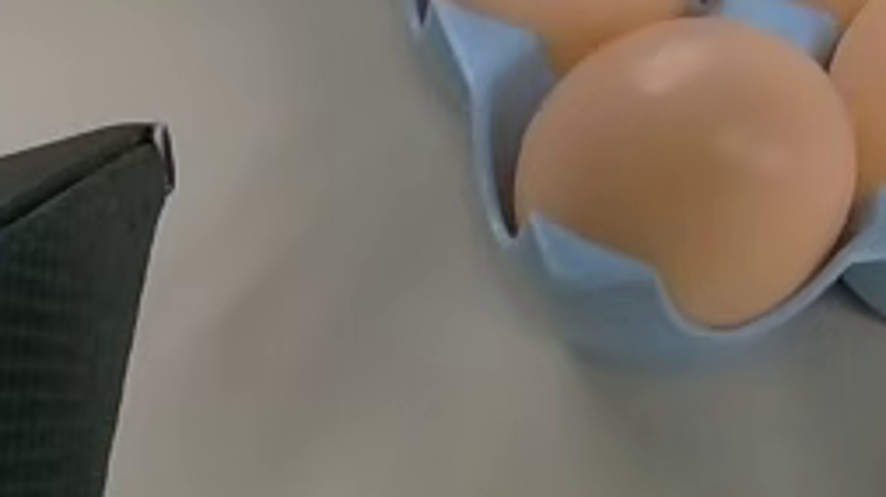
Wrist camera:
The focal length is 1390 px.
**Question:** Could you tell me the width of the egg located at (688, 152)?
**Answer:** about 3.9 cm

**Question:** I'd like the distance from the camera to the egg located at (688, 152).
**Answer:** about 16.1 cm

